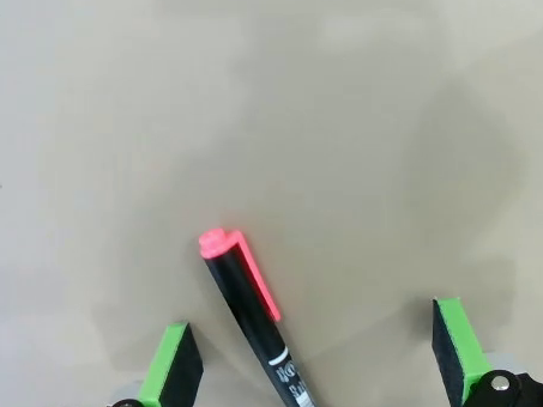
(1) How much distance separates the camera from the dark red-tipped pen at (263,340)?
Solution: Looks like 14.0 cm.
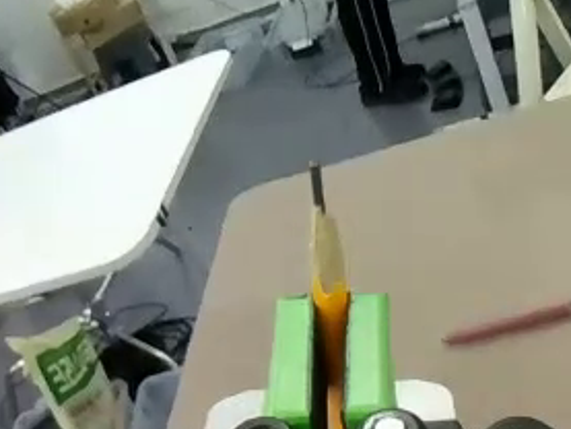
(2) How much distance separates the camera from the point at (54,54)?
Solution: Looks like 461.5 cm.
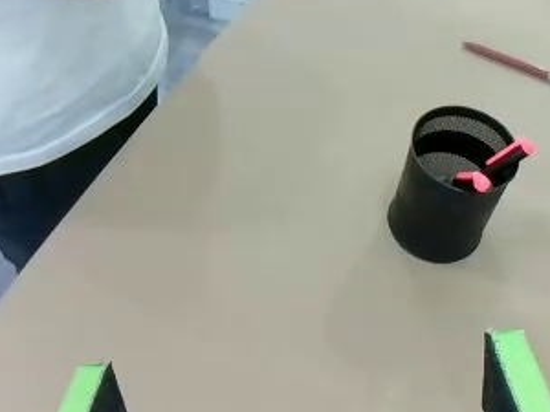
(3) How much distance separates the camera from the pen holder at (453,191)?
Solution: Looks like 45.8 cm.
